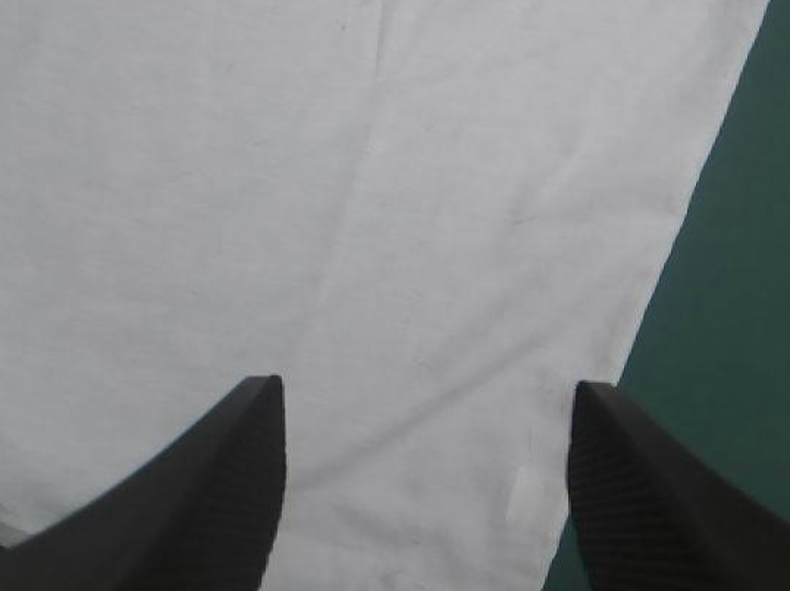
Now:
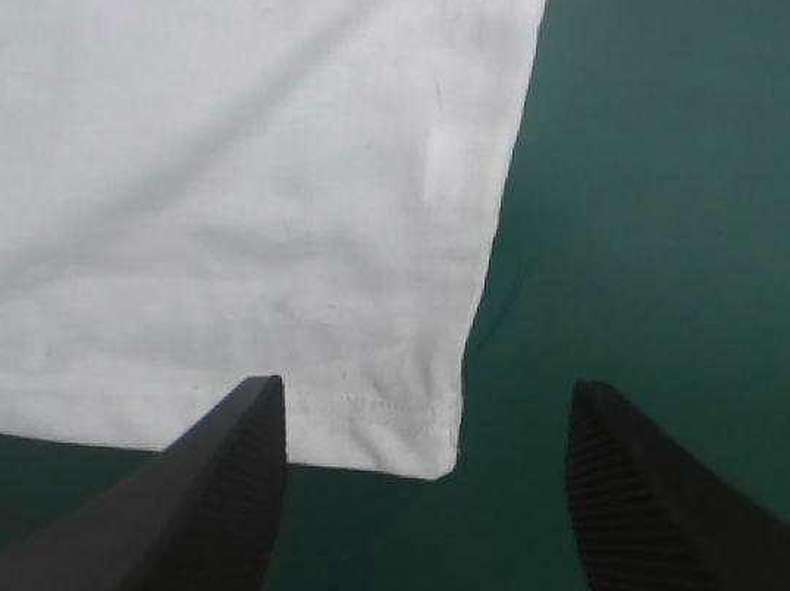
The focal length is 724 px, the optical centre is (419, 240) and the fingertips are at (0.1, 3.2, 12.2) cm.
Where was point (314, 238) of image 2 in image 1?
[421, 531]
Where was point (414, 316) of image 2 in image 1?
out of view
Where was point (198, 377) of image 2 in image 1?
out of view
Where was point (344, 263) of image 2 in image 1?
[438, 555]
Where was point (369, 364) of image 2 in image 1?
out of view
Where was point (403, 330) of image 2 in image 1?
out of view
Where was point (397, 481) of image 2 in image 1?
out of view
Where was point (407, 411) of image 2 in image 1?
out of view
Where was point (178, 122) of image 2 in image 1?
[347, 430]
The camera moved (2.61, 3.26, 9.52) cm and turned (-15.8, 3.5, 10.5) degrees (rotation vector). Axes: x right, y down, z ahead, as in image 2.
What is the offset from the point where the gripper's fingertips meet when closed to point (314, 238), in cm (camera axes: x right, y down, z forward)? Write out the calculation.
Same point in image 1: (421, 531)
Lens distortion: small
With the camera's turn undone = (421, 531) rotated by (15.8, -3.5, -10.5) degrees = (410, 317)
Shift in x = 410 - 314 = 96 px
Pixels from centre = 410 - 419 = -9 px
Depth = (focal length · move right - pixels from centre · move ahead) / shift = (724 · 2.61 - (-9) · 9.52) / 96 = (1889.64 - (-85.68)) / 96 = 1975.32 / 96 = 20.6 cm
Right of the camera = (x - centre x) · depth / focal length = (314 - 419) · 20.6 / 724 = -3.0 cm
Down from the camera = (y - centre y) · depth / focal length = (238 - 240) · 20.6 / 724 = -0.1 cm
Offset = (right, down, depth) - fingertips = (-3.0, -0.1, 20.6) - (0.1, 3.2, 12.2) = (-3.1, -3.3, 8.4) cm
Is that point where the fingertips would close? no
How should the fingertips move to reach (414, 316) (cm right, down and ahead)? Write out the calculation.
Same point in image 1: out of view, so can't triangulate
Depth ≈ 21.3 cm
Right of the camera = (x - centre x) · depth / focal length = (414 - 419) · 21.3 / 724 = -0.1 cm
Down from the camera = (y - centre y) · depth / focal length = (316 - 240) · 21.3 / 724 = 2.2 cm
Offset = (right, down, depth) - fingertips = (-0.1, 2.2, 21.3) - (0.1, 3.2, 12.2) = (-0.2, -1.0, 9.1) cm
Is that point where the fingertips would close? no
